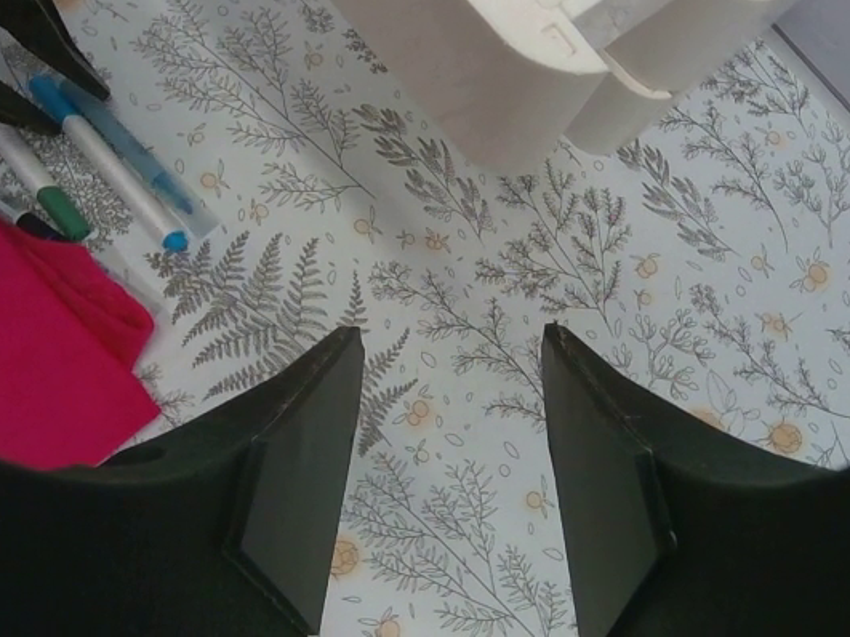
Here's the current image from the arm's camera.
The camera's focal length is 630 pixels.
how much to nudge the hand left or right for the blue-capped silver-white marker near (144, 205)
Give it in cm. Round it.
The side-to-side move that centers the gripper on the blue-capped silver-white marker near (144, 205) is 17 centimetres left.
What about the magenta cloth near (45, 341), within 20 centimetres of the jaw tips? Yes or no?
no
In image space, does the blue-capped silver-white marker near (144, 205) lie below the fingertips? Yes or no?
No.
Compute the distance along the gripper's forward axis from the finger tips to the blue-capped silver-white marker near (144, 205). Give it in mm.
Along the tool axis, the blue-capped silver-white marker near (144, 205) sits beyond the tool tip by 156 millimetres.
